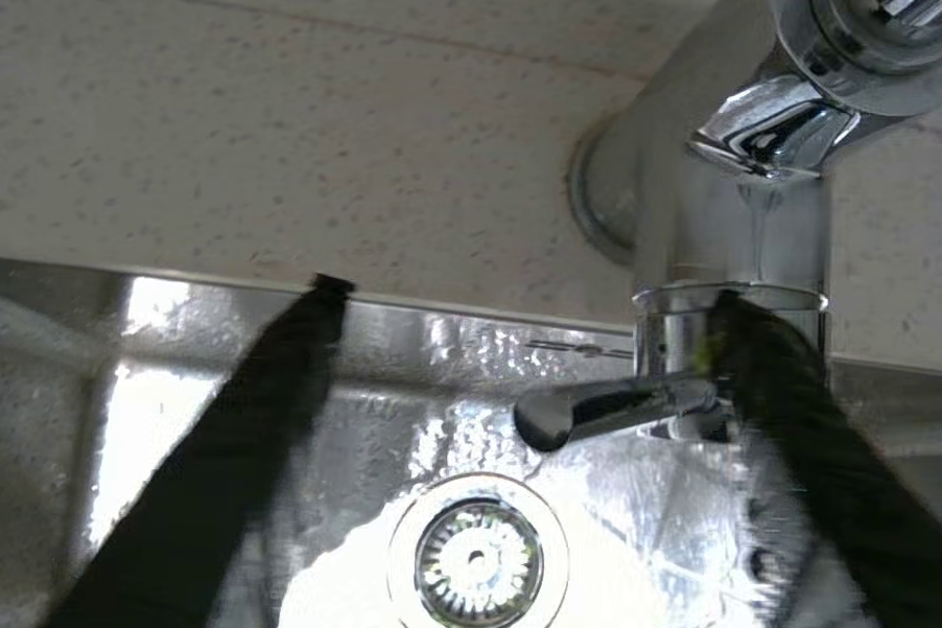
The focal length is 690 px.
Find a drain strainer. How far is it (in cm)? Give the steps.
Position in the image: (476, 567)
Edges: (390, 558), (568, 576)
Size in pixels = sqrt((568 - 390)^2 + (576 - 558)^2) = 179 px
Physical size: about 11.4 cm
Depth = focal length * physical size / size in pixels = 690 * 11.4 / 179 = 43.9 cm
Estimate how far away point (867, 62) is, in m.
0.129
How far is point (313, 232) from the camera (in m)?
0.222
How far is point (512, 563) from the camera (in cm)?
43.2
